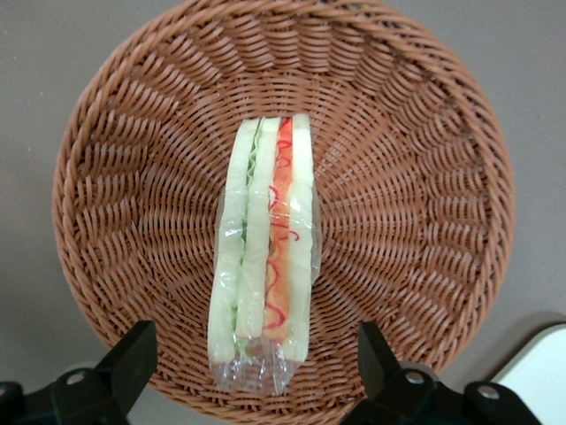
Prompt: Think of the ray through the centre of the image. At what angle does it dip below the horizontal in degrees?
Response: 78°

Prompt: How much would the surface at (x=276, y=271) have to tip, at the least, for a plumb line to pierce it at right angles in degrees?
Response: 35°

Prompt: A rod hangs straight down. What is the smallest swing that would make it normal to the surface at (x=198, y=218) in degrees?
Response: 7°

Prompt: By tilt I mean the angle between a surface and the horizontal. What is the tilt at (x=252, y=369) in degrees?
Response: 14°

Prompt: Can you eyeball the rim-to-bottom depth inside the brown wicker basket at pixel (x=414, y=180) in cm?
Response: 4.6 centimeters

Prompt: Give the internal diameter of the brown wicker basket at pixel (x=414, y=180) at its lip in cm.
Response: 27.1 centimeters

